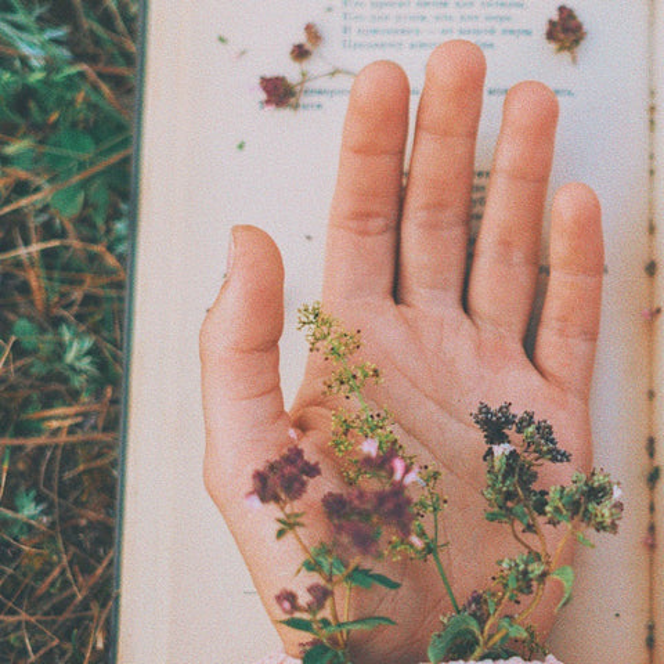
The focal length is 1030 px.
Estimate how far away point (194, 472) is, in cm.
35.7
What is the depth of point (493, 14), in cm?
36.0
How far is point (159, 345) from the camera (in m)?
0.37
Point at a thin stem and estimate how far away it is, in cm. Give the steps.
Location: (323, 576)
Edges: (285, 505), (345, 646)
Size in the image = √((345 - 285)² + (646 - 505)²) = 153 px
Actual size ≈ 3.9 cm
Depth = focal length · actual size / size in the image = 1030 · 3.9 / 153 = 26.3 cm
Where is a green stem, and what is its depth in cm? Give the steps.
Location: (440, 563)
Edges: (435, 511), (454, 612)
Size in the image = √((454 - 435)² + (612 - 511)²) = 103 px
Actual size ≈ 2.7 cm
Depth = focal length · actual size / size in the image = 1030 · 2.7 / 103 = 27.0 cm
